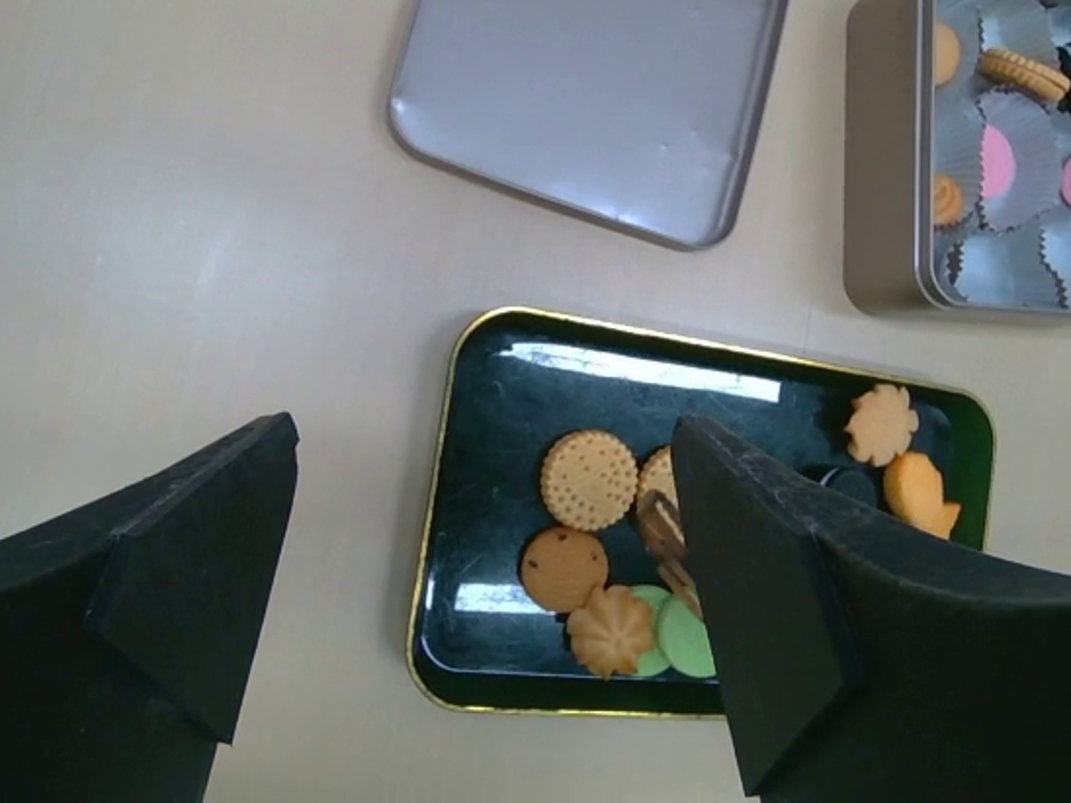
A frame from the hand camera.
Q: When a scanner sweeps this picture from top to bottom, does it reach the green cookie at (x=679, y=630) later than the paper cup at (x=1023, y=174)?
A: yes
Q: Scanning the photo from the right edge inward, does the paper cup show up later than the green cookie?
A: no
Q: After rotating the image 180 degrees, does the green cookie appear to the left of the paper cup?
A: no
